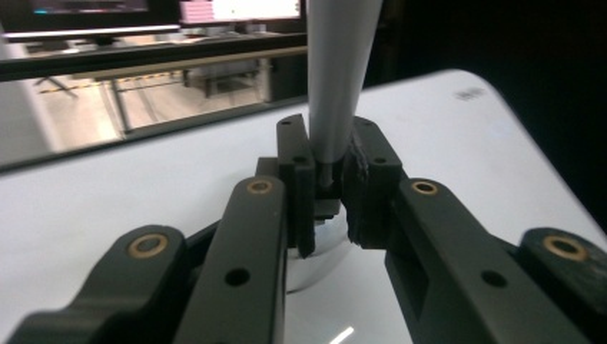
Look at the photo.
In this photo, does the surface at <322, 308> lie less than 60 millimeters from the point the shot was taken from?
No.

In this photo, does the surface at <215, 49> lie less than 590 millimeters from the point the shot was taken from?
No.

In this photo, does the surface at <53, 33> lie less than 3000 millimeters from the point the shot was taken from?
Yes.

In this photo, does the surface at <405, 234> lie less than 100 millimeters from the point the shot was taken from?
Yes.

